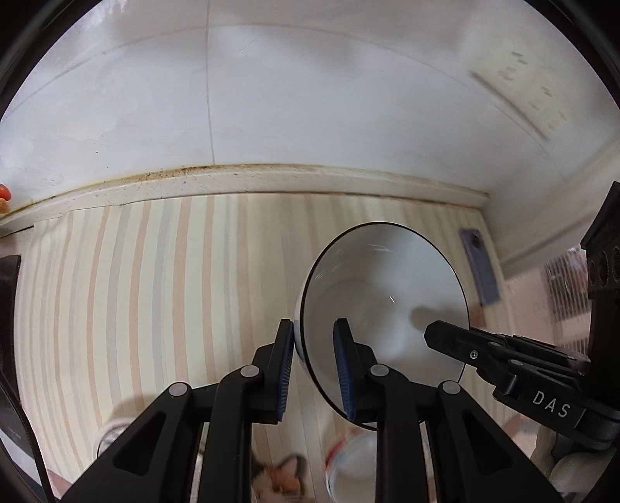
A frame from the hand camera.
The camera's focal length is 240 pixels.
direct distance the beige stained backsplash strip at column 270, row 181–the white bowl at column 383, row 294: 241 millimetres
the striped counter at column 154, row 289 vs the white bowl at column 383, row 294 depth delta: 89 millimetres
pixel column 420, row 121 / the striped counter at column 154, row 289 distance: 406 millimetres
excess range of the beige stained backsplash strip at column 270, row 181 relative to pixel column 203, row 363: 90 millimetres
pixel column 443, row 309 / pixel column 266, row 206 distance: 259 millimetres
